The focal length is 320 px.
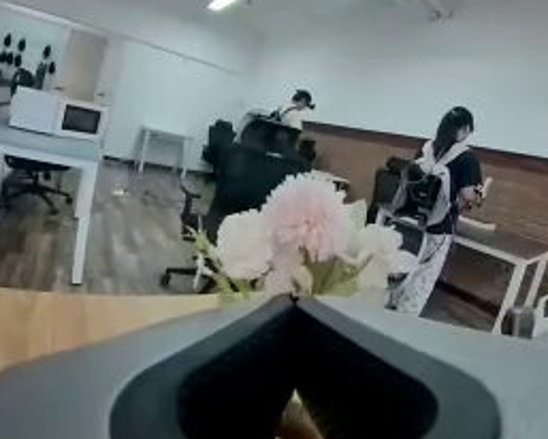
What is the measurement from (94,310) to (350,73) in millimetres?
3955

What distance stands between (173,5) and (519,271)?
5.718m

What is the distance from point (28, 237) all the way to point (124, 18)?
4159 mm

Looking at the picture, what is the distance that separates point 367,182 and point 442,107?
46.84 inches

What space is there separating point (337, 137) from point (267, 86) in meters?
2.003

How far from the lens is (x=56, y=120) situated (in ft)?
5.479

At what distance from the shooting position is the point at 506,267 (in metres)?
2.362

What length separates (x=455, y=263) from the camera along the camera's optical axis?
107.43 inches

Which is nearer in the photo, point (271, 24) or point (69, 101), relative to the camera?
point (69, 101)

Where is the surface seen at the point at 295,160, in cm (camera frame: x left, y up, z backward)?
(-11.3, 30.9, -168.2)

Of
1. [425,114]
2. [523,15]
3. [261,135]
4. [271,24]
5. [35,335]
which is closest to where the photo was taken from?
[35,335]

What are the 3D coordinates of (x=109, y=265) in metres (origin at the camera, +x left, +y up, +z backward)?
(1.040, -0.322, -1.979)

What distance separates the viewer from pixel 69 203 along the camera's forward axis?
8.973 feet

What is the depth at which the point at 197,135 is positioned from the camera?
5341 mm

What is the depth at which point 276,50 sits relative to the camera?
499.6cm

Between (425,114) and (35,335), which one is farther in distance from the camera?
(425,114)

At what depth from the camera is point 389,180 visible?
2.992 m

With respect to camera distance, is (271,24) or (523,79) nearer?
(523,79)

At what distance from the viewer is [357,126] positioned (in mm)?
3635

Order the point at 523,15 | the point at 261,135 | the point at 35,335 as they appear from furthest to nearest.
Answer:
1. the point at 523,15
2. the point at 261,135
3. the point at 35,335

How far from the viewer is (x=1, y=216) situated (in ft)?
6.700

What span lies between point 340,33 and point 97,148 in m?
3.521

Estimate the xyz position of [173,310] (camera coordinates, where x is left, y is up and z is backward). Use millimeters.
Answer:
(165, -154, -535)
